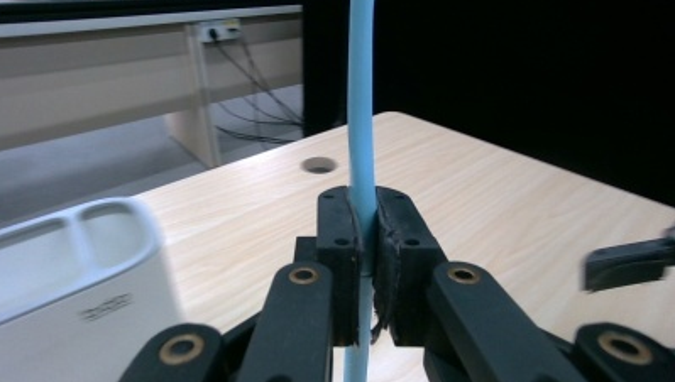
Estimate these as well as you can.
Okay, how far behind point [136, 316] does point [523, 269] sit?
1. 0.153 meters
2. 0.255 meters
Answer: 1
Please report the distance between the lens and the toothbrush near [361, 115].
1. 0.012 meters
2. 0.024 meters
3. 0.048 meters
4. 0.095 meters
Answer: 4
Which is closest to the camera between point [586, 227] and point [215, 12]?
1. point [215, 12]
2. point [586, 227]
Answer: 2
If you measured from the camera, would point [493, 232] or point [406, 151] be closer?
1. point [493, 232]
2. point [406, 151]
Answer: 1
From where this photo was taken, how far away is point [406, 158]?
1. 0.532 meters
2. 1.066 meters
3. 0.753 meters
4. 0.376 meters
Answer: 1
